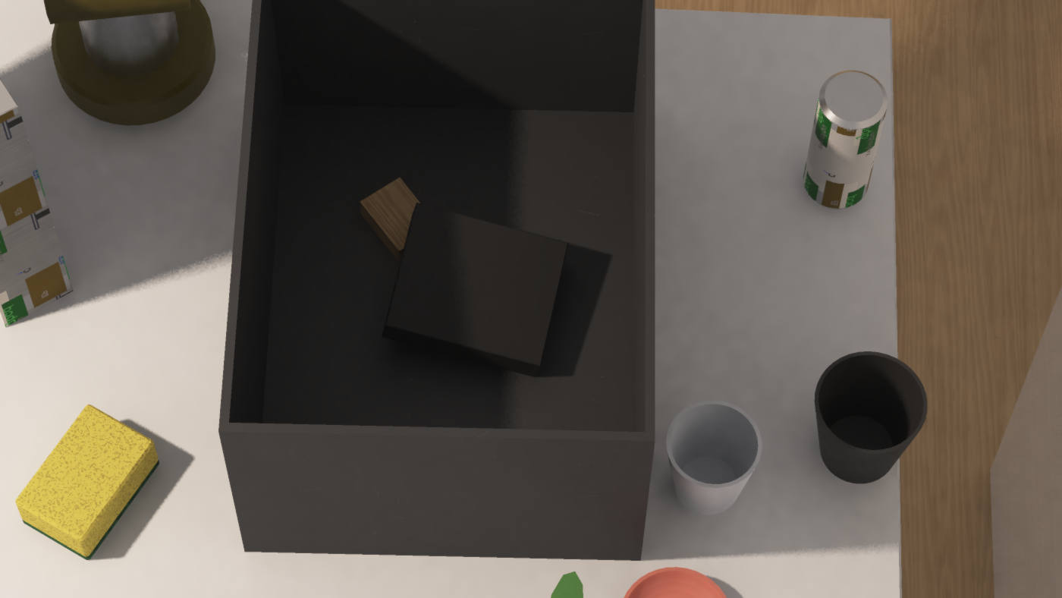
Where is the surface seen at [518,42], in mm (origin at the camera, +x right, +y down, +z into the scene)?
(-10, -202, 2196)

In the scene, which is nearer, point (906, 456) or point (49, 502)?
point (49, 502)

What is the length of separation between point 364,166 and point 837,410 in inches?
17.09

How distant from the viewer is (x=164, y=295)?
7.248ft

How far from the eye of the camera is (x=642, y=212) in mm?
2060

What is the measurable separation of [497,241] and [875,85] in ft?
1.038

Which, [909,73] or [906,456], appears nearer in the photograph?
[906,456]

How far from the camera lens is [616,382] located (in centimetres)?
217.5

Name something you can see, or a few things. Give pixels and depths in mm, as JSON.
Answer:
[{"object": "sponge", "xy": [87, 482], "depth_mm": 2091}, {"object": "block", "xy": [391, 214], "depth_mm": 2218}]

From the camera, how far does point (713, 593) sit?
208.4 cm

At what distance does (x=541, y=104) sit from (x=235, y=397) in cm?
45.0

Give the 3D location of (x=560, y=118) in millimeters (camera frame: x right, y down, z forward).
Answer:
(25, -148, 2284)

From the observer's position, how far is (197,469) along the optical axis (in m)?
2.141

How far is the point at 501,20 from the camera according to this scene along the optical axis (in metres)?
2.169

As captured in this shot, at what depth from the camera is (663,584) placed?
209.2 centimetres

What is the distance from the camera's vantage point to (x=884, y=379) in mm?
2117

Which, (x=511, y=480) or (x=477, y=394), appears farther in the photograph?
(x=477, y=394)

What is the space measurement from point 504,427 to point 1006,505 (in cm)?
105.2
